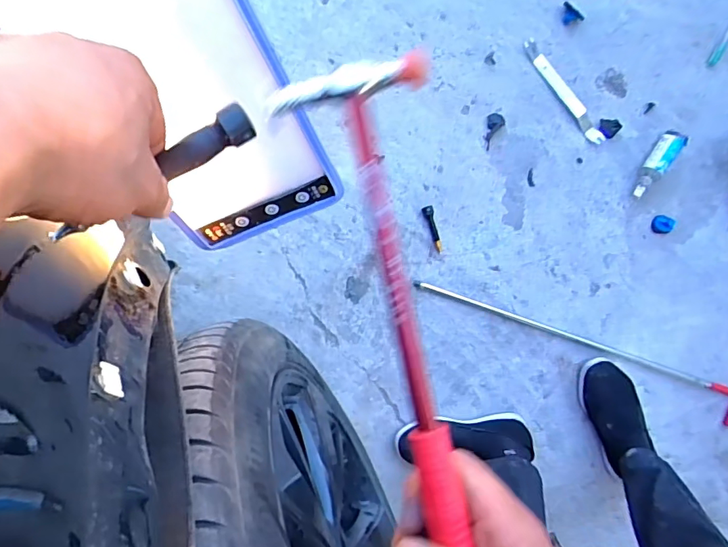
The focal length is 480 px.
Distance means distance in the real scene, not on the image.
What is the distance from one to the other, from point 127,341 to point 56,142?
195mm

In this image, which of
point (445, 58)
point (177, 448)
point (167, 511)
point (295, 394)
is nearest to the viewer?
point (167, 511)

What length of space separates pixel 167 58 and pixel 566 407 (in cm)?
91.6

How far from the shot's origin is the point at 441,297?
0.919 m

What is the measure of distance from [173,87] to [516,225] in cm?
69.4

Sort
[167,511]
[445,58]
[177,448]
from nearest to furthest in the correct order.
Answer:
1. [167,511]
2. [177,448]
3. [445,58]

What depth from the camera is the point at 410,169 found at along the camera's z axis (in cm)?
89.0

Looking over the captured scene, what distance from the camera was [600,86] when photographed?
0.902m

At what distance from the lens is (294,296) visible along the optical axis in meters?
0.913

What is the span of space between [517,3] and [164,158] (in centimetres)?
81.7

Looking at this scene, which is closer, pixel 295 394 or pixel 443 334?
pixel 295 394

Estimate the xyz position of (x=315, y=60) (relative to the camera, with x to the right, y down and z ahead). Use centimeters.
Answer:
(-8.8, -38.2, 86.6)

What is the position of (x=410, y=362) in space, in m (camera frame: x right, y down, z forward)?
(0.023, 0.044, 0.240)

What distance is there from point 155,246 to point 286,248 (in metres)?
0.415

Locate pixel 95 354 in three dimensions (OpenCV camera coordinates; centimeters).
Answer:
(-15.0, 4.5, 27.0)

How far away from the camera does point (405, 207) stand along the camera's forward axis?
0.900 meters

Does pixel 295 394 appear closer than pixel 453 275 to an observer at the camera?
Yes

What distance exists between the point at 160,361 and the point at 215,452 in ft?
0.277

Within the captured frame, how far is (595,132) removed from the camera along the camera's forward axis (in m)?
0.902

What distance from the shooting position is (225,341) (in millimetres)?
503

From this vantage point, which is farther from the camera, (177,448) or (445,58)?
(445,58)

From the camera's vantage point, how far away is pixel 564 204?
91.1 cm

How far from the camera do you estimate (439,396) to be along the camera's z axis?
95.2 cm
